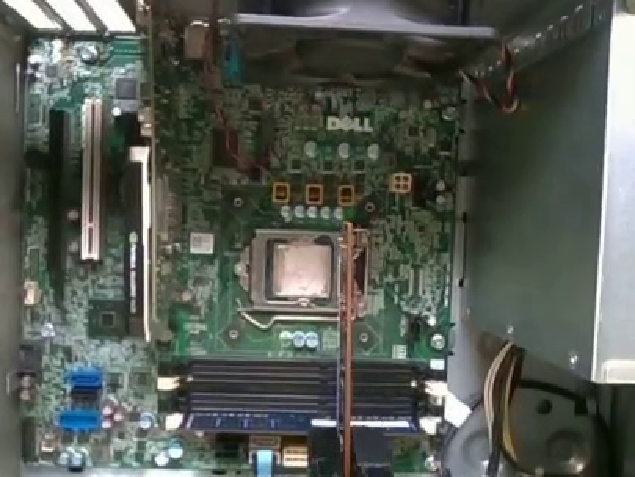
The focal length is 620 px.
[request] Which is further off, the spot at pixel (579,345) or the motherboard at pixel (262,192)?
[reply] the motherboard at pixel (262,192)
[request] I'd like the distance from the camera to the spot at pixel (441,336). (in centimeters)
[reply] around 36.4 cm
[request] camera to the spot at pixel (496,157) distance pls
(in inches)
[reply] around 12.9 in
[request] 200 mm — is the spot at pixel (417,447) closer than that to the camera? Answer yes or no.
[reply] no
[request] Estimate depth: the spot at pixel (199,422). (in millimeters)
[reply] around 331 mm
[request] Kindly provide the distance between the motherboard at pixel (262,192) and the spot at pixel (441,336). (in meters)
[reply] around 0.134 m
